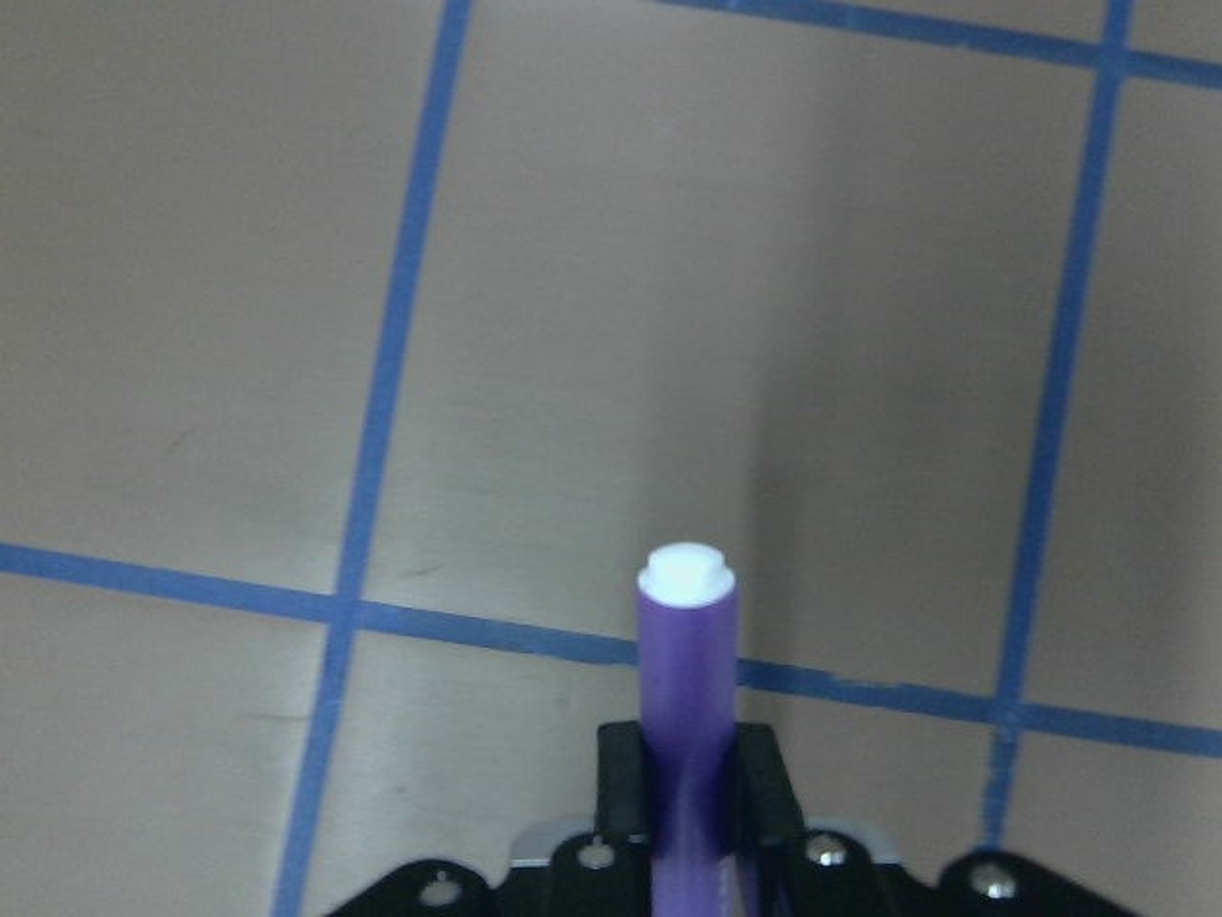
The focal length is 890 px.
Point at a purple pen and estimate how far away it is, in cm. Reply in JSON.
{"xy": [684, 600], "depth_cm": 13.4}
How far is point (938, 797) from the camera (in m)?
0.314
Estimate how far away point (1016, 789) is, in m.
0.314
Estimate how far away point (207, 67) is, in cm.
32.5
